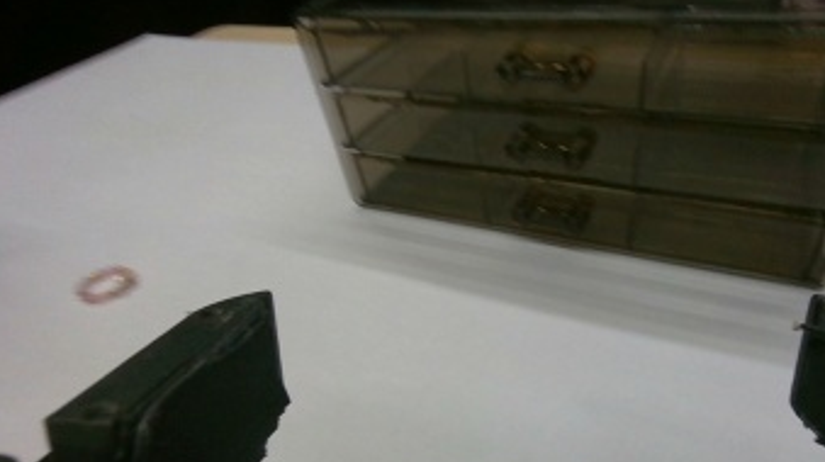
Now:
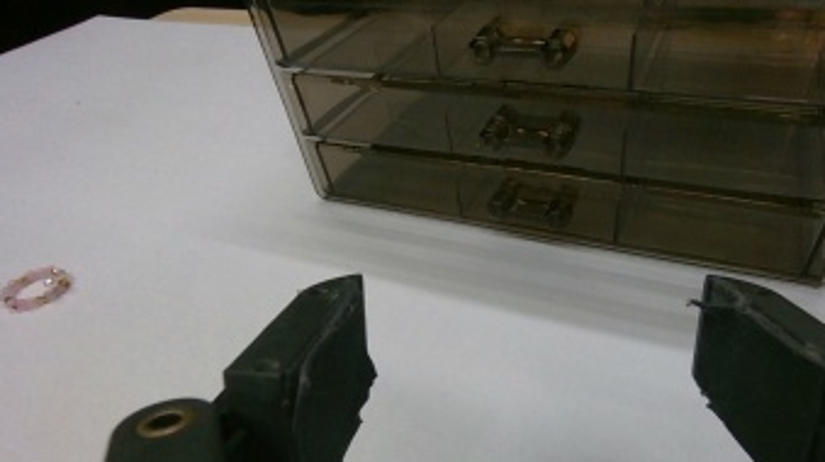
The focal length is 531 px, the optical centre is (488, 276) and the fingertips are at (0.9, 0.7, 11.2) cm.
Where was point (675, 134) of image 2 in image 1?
[683, 149]
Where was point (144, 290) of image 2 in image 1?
[201, 287]
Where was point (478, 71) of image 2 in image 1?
[503, 91]
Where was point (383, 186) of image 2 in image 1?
[415, 194]
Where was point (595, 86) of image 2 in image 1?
[609, 105]
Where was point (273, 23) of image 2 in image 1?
[320, 44]
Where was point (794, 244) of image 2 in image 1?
[797, 250]
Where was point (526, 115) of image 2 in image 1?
[547, 131]
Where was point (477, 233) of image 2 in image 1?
[501, 238]
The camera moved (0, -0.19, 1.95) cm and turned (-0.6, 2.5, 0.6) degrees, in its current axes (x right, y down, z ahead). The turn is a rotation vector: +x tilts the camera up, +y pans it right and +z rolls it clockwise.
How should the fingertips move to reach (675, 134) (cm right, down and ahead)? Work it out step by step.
Match in image 1: (683, 149)
Lens distortion: small
Corrected for the turn = (683, 149) rotated by (0.6, -2.5, -0.6) degrees = (656, 143)
Shift in x = 656 - 675 = -19 px
Pixels from centre = 656 - 488 = 168 px
Depth = (focal length * move right - pixels from centre * move ahead) / shift = (531 * 0 - 168 * 1.95) / (-19) = (0 - 327.6) / (-19) = -327.6 / (-19) = 17.2 cm
Right of the camera = (x - centre x) * depth / focal length = (675 - 488) * 17.2 / 531 = 6.1 cm
Down from the camera = (y - centre y) * depth / focal length = (134 - 276) * 17.2 / 531 = -4.6 cm
Offset = (right, down, depth) - fingertips = (6.1, -4.6, 17.2) - (0.9, 0.7, 11.2) = (5.2, -5.3, 6.0) cm
If I closed now, would that point be between the fingertips? no
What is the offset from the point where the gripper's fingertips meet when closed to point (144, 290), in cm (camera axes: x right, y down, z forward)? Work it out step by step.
Match in image 1: (201, 287)
Lens distortion: small
Corrected for the turn = (201, 287) rotated by (0.6, -2.5, -0.6) degrees = (170, 285)
Shift in x = 170 - 144 = 26 px
Pixels from centre = 170 - 488 = -318 px
Depth = (focal length * move right - pixels from centre * move ahead) / shift = (531 * 0 - (-318) * 1.95) / 26 = (0 - (-620.1)) / 26 = 620.1 / 26 = 23.9 cm
Right of the camera ~ -15.7 cm
Down from the camera ~ 0.7 cm
Offset = (right, down, depth) - fingertips = (-15.7, 0.7, 23.9) - (0.9, 0.7, 11.2) = (-16.6, 0.0, 12.7) cm
If I closed now, would that point be between the fingertips? no
